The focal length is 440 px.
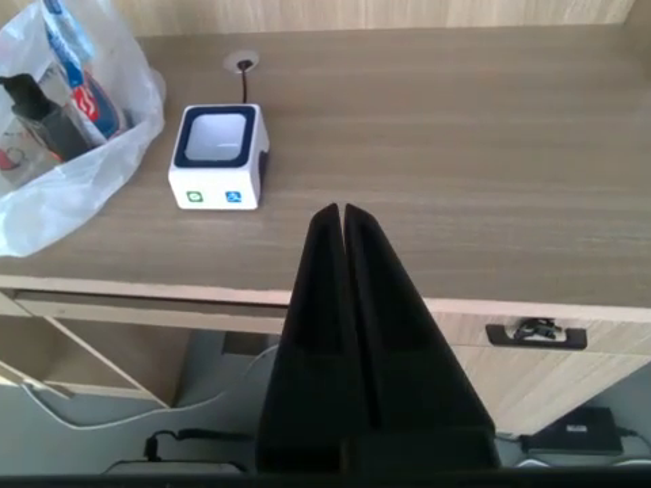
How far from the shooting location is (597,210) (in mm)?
504

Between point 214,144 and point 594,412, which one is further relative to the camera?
point 594,412

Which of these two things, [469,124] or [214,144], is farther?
[469,124]

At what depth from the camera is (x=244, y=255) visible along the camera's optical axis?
0.484m

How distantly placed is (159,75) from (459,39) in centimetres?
47.0

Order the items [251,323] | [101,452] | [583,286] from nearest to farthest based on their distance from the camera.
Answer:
[583,286]
[251,323]
[101,452]

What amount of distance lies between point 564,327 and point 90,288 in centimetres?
53.5

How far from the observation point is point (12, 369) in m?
0.932

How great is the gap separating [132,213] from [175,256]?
92mm

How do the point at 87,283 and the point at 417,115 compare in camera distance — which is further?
the point at 417,115

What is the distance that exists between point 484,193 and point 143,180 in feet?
1.378

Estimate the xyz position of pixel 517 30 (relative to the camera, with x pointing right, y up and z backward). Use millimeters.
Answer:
(303, 339, -709)

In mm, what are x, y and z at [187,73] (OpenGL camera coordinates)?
(-217, 269, -684)

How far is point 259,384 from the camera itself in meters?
1.109

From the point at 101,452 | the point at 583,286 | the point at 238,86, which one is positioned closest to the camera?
the point at 583,286

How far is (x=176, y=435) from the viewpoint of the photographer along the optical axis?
1.036 meters

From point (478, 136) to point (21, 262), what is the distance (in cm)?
57.3

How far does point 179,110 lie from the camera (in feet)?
2.068

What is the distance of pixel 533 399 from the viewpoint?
739 mm

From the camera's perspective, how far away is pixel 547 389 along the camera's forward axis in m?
0.699

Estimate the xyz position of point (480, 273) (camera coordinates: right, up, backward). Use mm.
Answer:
(160, -30, -464)

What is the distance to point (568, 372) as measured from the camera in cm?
63.7

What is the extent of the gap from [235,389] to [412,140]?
797 millimetres
